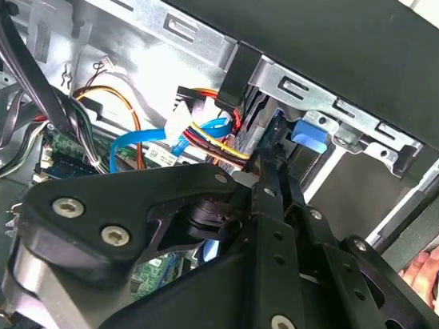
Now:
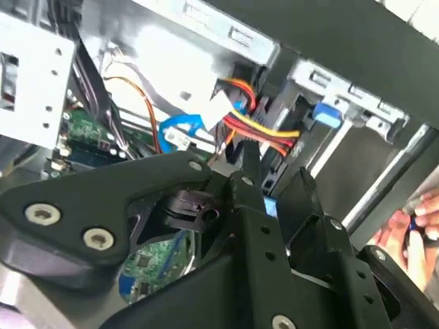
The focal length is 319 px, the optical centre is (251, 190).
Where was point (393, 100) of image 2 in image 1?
[396, 120]
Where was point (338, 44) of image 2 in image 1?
[314, 40]
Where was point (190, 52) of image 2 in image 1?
[185, 63]
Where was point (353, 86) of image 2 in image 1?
[339, 100]
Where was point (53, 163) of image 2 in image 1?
[34, 175]
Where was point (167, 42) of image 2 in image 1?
[160, 51]
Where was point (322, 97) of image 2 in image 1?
[304, 113]
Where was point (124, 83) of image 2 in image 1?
[112, 94]
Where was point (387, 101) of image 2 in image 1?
[388, 121]
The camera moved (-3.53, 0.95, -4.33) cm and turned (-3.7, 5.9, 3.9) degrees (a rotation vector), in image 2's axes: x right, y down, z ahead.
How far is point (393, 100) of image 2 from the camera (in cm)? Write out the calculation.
In image 1: (396, 120)
Lens distortion: small
Without the rotation = (396, 120) rotated by (3.7, -5.9, -3.9) degrees = (355, 93)
Disparity in x = 355 − 393 = -38 px
Pixels from centre = 355 − 251 = 104 px
Depth = (focal length × move right − pixels from centre × move ahead) ÷ disparity = (319 × (-3.53) − 104 × (-4.33)) ÷ (-38) = (-1126.07 − (-450.32)) ÷ (-38) = -675.75 ÷ (-38) = 17.8 cm
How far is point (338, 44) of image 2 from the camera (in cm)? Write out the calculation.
In image 1: (314, 40)
Lens distortion: small
Without the rotation = (314, 40) rotated by (3.7, -5.9, -3.9) degrees = (271, 13)
Disparity in x = 271 − 338 = -67 px
Pixels from centre = 271 − 251 = 20 px
Depth = (focal length × move right − pixels from centre × move ahead) ÷ disparity = (319 × (-3.53) − 20 × (-4.33)) ÷ (-67) = (-1126.07 − (-86.6)) ÷ (-67) = -1039.47 ÷ (-67) = 15.5 cm
